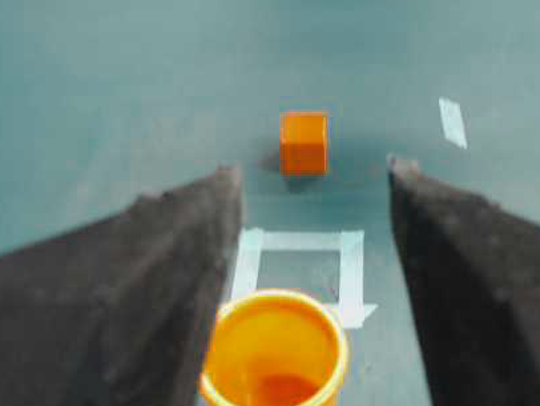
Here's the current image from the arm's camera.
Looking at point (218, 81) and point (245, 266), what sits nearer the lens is point (245, 266).
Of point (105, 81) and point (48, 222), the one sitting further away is point (105, 81).
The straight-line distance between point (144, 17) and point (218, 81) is 0.10 meters.
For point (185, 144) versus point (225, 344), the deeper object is point (185, 144).
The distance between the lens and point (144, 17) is 0.61 meters.
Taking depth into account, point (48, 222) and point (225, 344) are 0.16 meters apart.
